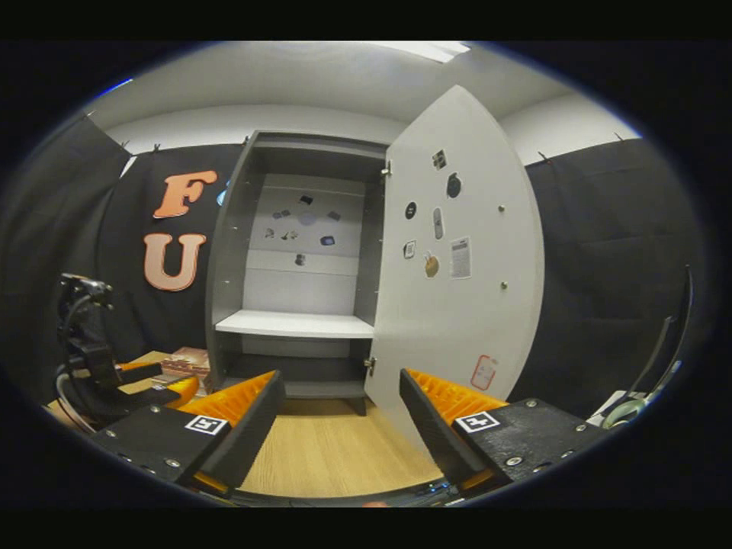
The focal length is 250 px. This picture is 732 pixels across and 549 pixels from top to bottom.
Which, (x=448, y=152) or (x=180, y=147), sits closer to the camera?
(x=448, y=152)

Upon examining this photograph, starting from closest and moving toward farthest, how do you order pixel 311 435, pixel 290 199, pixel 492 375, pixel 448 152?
1. pixel 492 375
2. pixel 448 152
3. pixel 311 435
4. pixel 290 199

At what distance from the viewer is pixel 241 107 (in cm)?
127.5

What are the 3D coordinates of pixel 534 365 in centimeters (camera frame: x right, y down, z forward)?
(72.8, 41.9, 77.2)

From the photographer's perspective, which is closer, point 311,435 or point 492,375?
point 492,375

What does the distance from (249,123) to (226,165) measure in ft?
2.782

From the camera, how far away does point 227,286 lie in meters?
0.519

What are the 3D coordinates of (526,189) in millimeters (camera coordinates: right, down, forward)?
(151, -89, 176)

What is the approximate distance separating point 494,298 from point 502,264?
0.038 meters

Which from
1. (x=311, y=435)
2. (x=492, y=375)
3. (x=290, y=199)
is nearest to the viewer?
(x=492, y=375)

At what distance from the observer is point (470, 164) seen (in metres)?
0.257

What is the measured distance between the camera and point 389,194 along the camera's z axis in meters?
0.536

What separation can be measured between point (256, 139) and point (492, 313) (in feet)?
2.189

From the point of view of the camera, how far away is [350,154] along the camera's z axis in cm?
58.5

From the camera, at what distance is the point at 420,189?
387 millimetres

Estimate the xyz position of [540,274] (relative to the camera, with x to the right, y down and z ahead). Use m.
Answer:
(0.149, -0.001, 0.167)

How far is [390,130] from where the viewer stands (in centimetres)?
170.6

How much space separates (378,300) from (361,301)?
0.195 metres

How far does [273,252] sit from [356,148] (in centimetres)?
44.8

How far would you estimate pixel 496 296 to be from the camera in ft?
0.701

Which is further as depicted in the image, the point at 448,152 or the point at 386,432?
the point at 386,432

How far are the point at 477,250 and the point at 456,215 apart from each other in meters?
0.069

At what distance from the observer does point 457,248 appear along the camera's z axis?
28.4 centimetres
